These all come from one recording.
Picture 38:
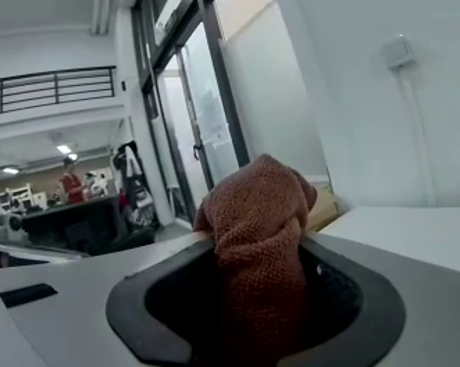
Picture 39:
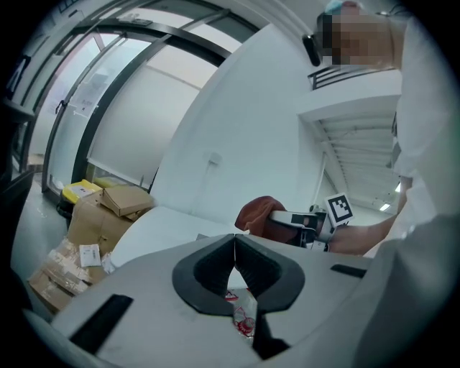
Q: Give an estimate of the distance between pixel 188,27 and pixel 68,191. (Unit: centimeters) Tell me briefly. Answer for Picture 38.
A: 361 cm or so.
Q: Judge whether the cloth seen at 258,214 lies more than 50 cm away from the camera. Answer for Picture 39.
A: no
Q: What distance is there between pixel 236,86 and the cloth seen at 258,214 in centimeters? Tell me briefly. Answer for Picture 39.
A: ~118 cm
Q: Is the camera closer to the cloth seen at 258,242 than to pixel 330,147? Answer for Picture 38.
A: yes
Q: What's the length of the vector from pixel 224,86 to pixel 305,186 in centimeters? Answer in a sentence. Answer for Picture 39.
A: That's roughly 171 cm.
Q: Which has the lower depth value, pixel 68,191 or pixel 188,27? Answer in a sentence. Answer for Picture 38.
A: Pixel 188,27 sits closer.
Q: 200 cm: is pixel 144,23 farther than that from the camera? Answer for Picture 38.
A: yes
